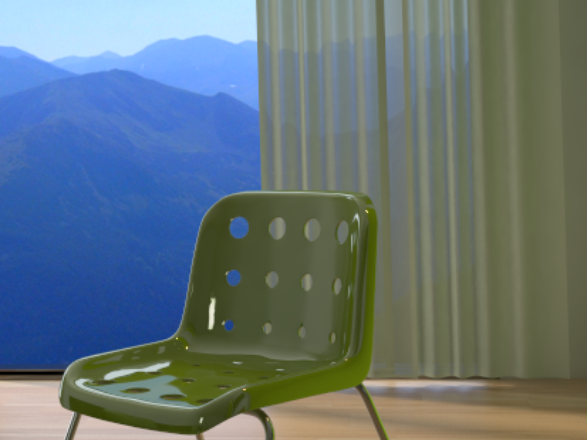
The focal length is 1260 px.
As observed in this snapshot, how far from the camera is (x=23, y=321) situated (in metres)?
10.7

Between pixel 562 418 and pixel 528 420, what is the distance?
0.37 ft

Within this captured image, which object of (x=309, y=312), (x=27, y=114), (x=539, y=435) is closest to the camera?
(x=309, y=312)

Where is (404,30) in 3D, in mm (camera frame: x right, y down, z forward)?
(376, -648, 4323)

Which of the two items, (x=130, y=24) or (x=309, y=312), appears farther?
(x=130, y=24)

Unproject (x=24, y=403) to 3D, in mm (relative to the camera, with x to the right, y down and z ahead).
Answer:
(-893, 613, 4178)

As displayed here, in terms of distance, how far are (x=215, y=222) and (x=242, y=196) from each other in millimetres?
80

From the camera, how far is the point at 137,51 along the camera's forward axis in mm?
10673

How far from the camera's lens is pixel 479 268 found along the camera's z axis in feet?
14.5

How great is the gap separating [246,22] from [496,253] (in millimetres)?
6596

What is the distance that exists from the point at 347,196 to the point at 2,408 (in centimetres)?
205

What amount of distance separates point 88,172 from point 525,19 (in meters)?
6.88

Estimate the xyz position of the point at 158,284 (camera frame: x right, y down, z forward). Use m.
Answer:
(-1.16, 0.55, 10.81)

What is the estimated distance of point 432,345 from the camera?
4.41 meters

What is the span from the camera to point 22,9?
34.7ft

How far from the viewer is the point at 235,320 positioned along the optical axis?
2645 mm

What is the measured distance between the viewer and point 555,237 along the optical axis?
4.37 metres

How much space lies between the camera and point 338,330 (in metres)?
2.46

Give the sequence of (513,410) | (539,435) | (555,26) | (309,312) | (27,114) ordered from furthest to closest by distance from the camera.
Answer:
(27,114)
(555,26)
(513,410)
(539,435)
(309,312)

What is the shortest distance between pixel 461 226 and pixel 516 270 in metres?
0.24

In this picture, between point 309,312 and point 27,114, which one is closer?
point 309,312

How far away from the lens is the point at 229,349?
2631 mm

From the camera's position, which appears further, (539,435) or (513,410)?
(513,410)
